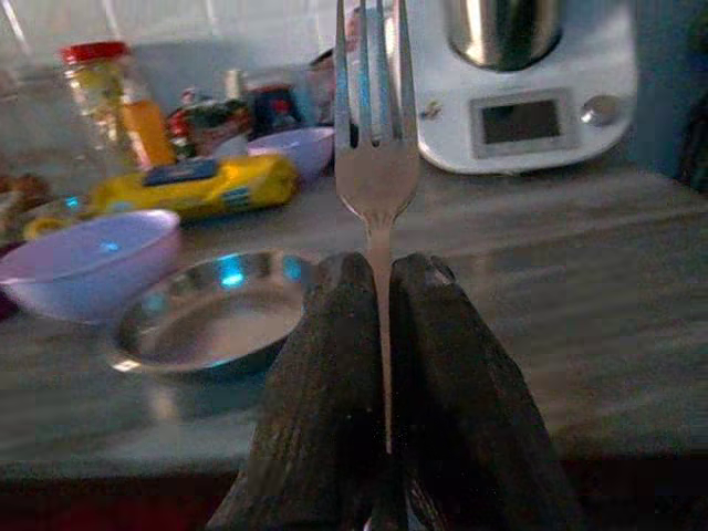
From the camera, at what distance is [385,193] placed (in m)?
0.114

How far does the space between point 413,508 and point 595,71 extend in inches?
23.43

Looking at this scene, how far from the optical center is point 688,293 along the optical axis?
0.939 feet

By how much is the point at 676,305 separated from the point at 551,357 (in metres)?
0.096

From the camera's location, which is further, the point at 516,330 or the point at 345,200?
the point at 516,330

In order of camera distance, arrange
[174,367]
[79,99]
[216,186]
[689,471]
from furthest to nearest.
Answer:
[79,99] > [216,186] > [174,367] > [689,471]

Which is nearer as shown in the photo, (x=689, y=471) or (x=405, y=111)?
(x=405, y=111)

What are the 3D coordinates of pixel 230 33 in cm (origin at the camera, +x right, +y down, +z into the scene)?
(-21.7, -39.5, 77.9)

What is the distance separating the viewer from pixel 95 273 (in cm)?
32.1

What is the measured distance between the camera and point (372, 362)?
63 mm

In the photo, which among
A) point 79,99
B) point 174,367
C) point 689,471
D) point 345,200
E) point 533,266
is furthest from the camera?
point 79,99

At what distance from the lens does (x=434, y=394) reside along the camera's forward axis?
0.062 m

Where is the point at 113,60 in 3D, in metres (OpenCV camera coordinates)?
(-0.390, -0.322, 0.720)

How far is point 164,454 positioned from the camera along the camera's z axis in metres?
0.235

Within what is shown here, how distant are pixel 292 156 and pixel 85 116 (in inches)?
16.41

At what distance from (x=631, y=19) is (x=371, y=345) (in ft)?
2.138

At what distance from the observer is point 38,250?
15.18 inches

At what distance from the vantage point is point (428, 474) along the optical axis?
0.066m

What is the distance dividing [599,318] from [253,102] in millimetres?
654

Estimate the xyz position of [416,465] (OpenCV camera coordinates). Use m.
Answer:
(0.010, 0.032, 0.070)

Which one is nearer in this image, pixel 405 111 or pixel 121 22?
pixel 405 111

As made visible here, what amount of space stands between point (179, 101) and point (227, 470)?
0.761 meters

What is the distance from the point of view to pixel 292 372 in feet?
0.203
